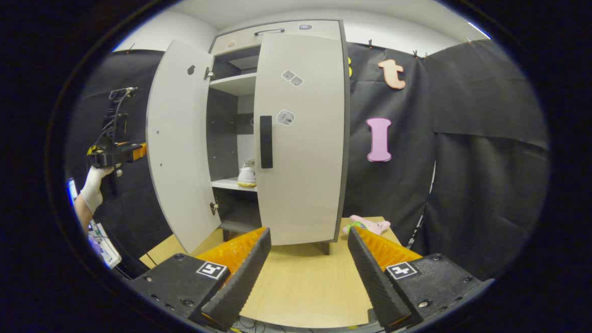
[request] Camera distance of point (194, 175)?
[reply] Somewhere near 483 millimetres.
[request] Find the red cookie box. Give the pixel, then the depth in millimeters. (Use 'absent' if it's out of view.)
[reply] absent
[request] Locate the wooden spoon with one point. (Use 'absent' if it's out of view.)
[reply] absent
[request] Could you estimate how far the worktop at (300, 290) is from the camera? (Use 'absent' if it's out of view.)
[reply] About 391 millimetres from the camera.
